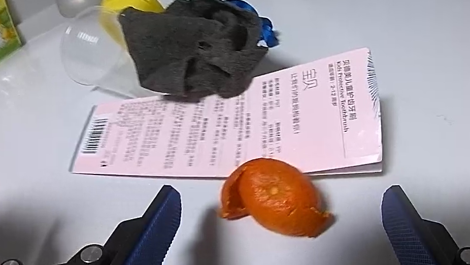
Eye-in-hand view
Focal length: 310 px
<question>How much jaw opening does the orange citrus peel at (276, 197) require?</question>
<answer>2.8 centimetres</answer>
